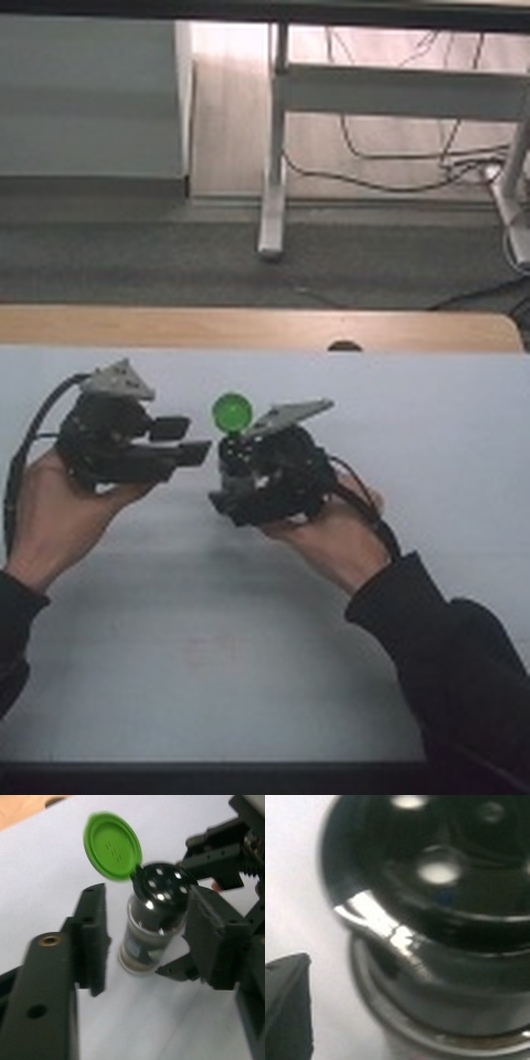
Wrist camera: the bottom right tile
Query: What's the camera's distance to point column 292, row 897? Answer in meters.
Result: 0.180 meters
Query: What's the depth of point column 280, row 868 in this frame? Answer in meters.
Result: 0.188 meters
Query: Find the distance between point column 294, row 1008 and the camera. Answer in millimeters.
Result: 80 millimeters
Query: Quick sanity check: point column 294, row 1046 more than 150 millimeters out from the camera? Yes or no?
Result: No
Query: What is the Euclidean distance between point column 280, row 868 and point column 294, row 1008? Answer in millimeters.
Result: 119 millimeters
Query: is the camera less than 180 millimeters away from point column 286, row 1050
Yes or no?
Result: Yes
